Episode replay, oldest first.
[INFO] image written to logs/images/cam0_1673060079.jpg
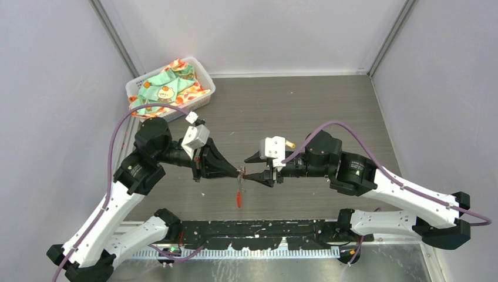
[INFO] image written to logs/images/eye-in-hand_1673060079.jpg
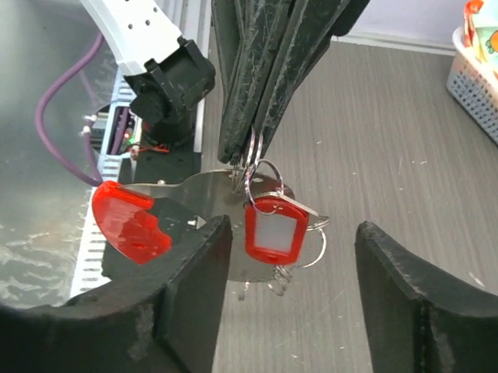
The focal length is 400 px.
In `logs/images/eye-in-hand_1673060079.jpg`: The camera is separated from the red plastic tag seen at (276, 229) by 0.15 metres.
